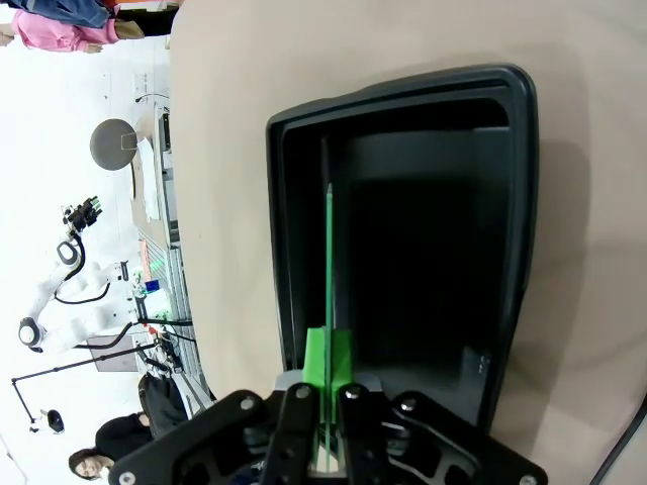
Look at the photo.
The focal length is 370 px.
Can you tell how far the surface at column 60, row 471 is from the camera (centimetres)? It's about 205.9 cm away.
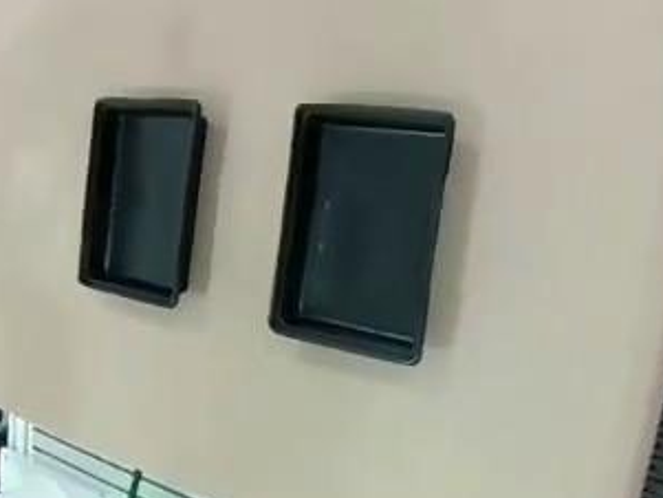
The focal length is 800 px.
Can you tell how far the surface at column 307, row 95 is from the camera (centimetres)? It's about 66.6 cm away.
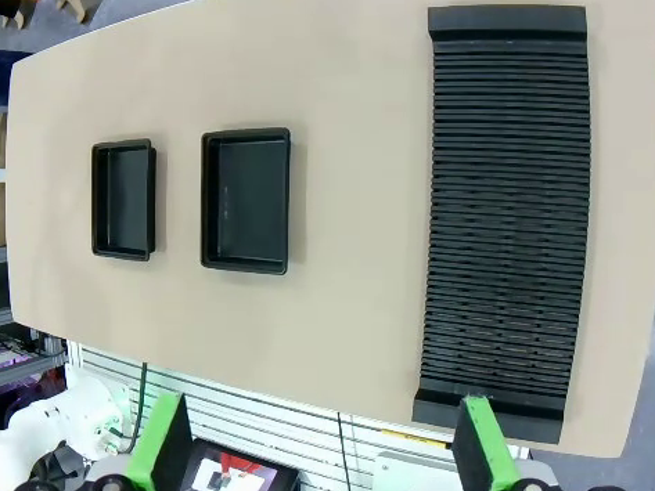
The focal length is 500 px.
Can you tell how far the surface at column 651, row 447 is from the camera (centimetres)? It's about 122.9 cm away.
